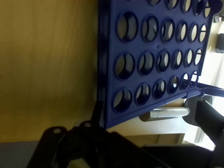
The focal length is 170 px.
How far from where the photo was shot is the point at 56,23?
0.419 feet

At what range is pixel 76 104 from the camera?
0.527ft

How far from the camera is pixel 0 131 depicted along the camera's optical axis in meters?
0.116

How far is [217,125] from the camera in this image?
12.4 cm

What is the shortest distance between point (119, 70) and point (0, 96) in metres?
0.107

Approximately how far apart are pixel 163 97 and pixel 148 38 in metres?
0.086

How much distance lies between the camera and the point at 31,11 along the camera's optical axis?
11.3 cm

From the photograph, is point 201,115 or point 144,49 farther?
point 144,49

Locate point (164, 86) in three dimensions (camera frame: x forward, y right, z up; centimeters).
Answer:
(22.8, 7.0, -0.4)

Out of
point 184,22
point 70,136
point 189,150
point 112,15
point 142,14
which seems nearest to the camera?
point 189,150

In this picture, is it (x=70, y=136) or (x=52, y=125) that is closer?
(x=70, y=136)

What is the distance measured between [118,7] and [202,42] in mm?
186

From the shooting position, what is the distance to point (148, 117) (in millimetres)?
238

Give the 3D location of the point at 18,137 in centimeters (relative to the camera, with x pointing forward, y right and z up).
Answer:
(12.6, -6.7, -3.9)

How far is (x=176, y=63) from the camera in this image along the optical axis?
0.764 ft

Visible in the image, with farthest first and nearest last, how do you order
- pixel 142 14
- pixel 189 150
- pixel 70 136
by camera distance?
pixel 142 14
pixel 70 136
pixel 189 150

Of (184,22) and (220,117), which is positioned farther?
(184,22)

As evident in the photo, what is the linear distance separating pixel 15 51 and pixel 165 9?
0.153 m

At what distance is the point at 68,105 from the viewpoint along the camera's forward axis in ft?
0.504

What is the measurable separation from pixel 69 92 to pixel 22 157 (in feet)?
0.196

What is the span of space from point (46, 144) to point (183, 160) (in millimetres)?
73

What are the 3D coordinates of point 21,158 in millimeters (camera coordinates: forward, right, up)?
(131, -68, -56)

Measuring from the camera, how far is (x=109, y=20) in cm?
13.7
